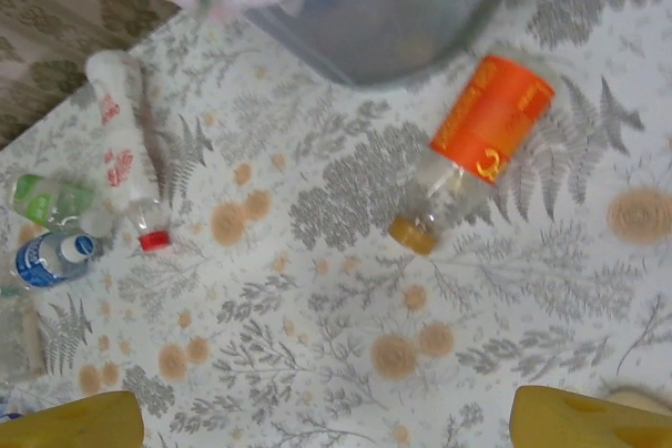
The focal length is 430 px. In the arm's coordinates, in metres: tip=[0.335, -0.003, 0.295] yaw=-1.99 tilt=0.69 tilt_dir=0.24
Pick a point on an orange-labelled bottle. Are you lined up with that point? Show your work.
Orange-labelled bottle: pixel (509, 91)
Where the gripper would land, going straight down: (484, 315)
Error right in the image ~ 0.031 m
Error up in the image ~ 0.154 m
Image right, in the arm's axes = (cos(yaw), sin(yaw)) = (cos(-1.99), sin(-1.99)) = (-0.407, -0.913)
Image up, in the arm's axes = (-sin(yaw), cos(yaw)) = (0.913, -0.407)
Move = error right * image right + error up * image up = 0.031 * (-0.407, -0.913) + 0.154 * (0.913, -0.407) = (0.128, -0.091) m
Goal = tip + move = (0.335, -0.003) + (0.128, -0.091) = (0.463, -0.094) m
Distance to move = sqrt(0.128**2 + (-0.091)**2) = 0.157 m
Lined up (within 0.02 m)? 0.157 >= 0.02, so no
